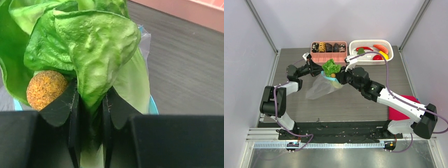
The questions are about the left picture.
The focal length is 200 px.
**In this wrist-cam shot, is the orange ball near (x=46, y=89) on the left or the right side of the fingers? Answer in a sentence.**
Relative to the gripper, the orange ball near (x=46, y=89) is on the left.

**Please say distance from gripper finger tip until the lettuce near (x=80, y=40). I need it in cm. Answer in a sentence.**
The gap between the jaw tips and the lettuce near (x=80, y=40) is about 6.0 cm.

